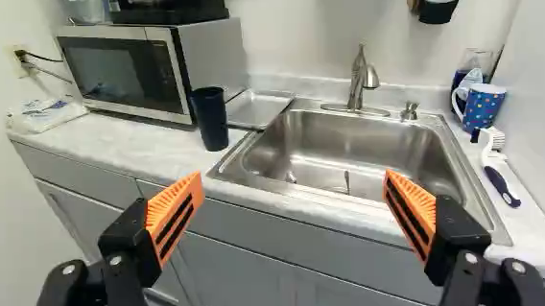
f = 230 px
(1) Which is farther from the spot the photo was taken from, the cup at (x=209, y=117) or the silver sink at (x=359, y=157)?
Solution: silver sink
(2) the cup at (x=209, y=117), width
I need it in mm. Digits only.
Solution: 78
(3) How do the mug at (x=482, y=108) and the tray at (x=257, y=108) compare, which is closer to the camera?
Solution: mug
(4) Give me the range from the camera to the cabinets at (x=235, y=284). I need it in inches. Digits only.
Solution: 27.5
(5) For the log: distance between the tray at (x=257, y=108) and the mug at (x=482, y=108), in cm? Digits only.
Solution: 72.4
